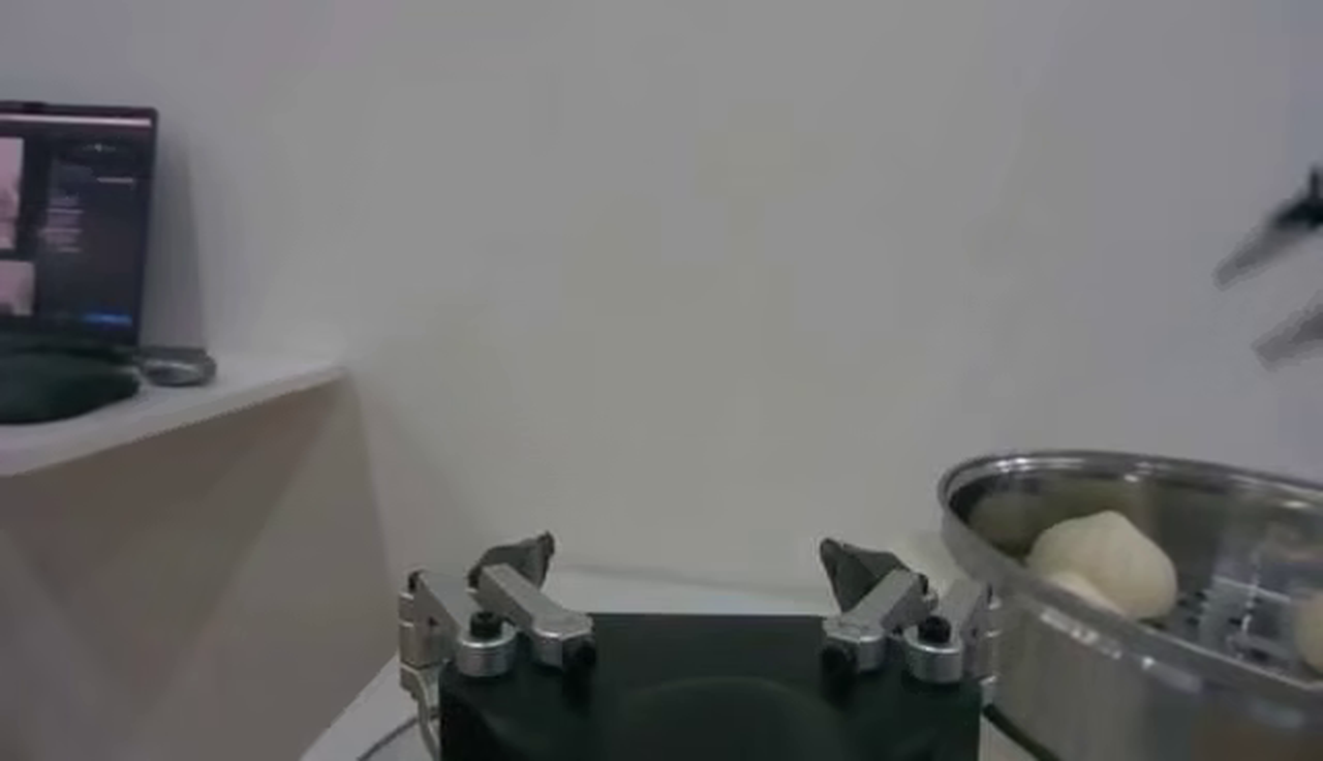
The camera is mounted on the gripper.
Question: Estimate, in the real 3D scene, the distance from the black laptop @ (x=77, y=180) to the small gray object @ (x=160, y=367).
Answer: 0.31 metres

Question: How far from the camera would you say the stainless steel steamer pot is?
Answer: 0.22 metres

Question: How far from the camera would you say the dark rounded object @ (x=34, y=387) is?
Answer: 0.48 metres

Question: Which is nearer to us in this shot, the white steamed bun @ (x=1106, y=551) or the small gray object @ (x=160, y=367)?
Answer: the white steamed bun

